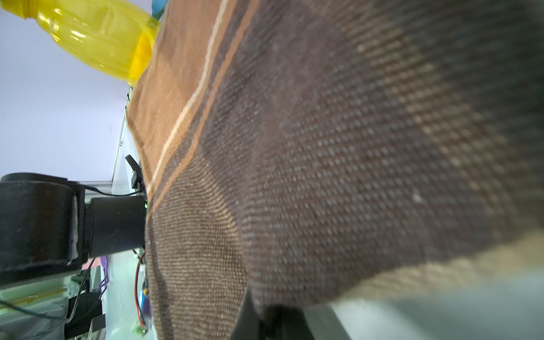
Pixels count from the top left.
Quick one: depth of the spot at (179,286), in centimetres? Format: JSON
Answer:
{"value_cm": 10.7}
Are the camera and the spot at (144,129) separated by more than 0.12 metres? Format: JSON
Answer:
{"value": true}
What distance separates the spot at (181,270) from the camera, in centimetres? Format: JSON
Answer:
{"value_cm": 10.9}
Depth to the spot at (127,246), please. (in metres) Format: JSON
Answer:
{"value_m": 0.219}
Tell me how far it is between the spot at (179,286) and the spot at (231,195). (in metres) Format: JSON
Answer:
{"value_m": 0.061}
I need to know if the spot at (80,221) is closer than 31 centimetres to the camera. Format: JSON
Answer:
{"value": true}
